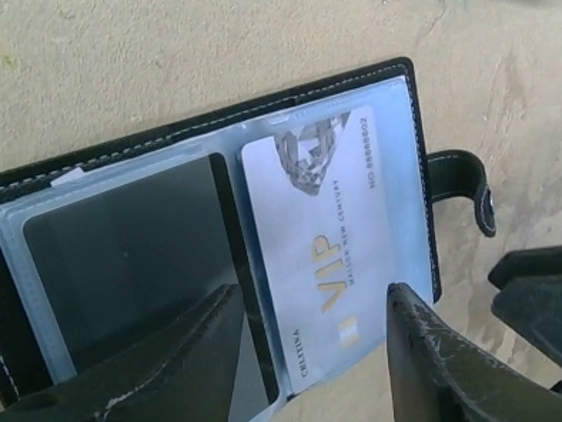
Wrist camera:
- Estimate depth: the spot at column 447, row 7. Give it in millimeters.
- 215 millimeters
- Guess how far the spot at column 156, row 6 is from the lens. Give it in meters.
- 0.148 meters
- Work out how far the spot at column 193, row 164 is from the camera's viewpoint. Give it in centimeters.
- 15.2 centimeters
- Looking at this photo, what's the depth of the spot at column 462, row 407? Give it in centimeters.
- 6.8 centimeters
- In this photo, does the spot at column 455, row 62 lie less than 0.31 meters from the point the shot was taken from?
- Yes
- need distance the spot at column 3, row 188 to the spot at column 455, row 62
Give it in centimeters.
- 17.3 centimeters
